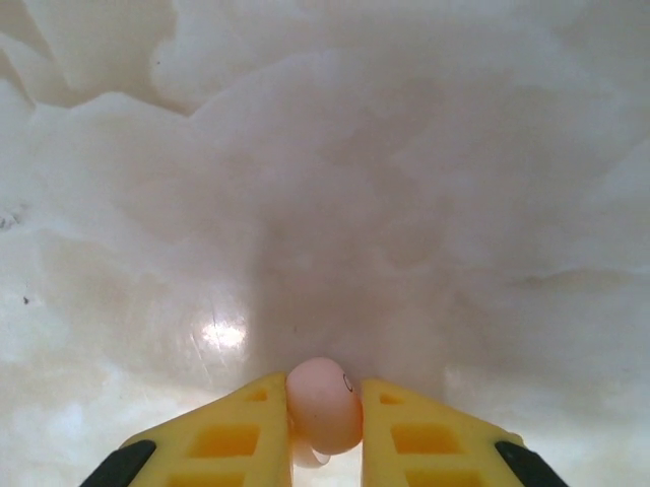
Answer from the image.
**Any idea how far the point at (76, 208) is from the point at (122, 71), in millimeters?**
33

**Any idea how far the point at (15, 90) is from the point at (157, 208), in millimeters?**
38

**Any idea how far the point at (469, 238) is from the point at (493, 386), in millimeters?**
37

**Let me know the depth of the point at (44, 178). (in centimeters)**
8.9

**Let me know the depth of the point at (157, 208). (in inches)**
3.5

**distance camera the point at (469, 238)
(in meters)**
0.085

